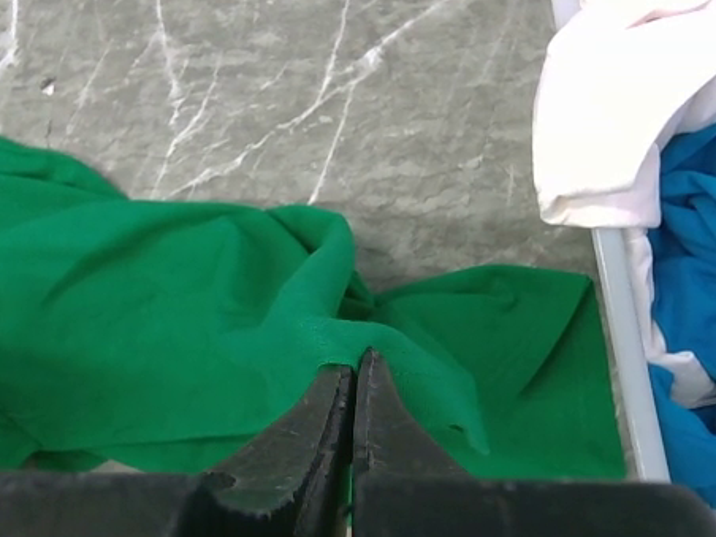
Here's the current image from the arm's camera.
the spot at pixel (697, 380) depth from viewpoint = 31.3 centimeters
the spot at pixel (176, 460) depth = 38.4 centimeters
the spot at pixel (483, 279) z-depth = 39.4 centimeters
the spot at pixel (26, 208) depth (from camera) = 41.6 centimeters
distance from the spot at pixel (26, 208) to the spot at pixel (483, 279) = 30.3 centimeters
the spot at pixel (287, 81) depth = 44.2 centimeters
